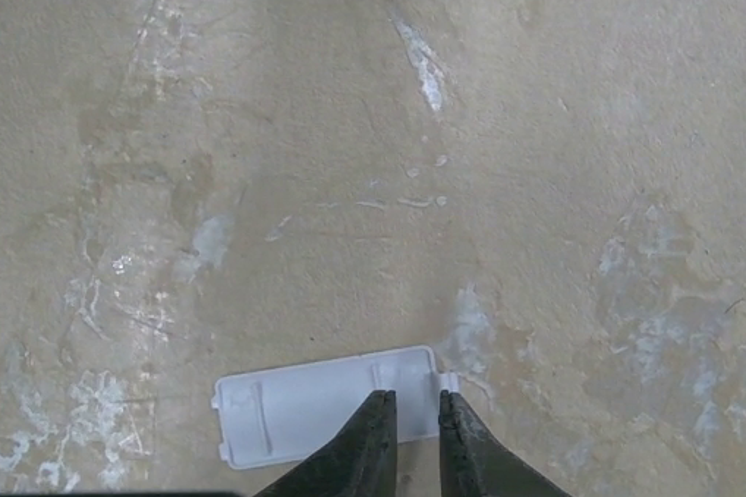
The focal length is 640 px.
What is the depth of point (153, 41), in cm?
15.4
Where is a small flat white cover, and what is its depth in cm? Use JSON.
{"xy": [286, 412], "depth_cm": 16.2}
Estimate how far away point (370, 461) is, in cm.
9.7
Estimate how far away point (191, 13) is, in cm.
15.5
